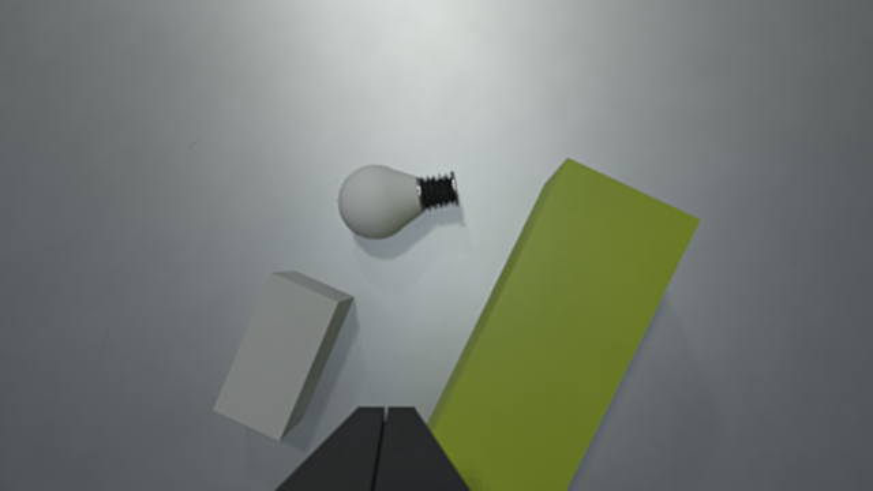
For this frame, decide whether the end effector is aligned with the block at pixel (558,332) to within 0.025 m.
nope
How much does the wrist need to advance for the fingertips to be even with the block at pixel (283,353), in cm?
12.7
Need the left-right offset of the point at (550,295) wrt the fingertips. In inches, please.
right: 2.0
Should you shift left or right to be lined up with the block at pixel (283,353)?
left
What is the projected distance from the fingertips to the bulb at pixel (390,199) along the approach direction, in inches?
5.9
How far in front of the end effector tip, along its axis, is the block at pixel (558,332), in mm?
84
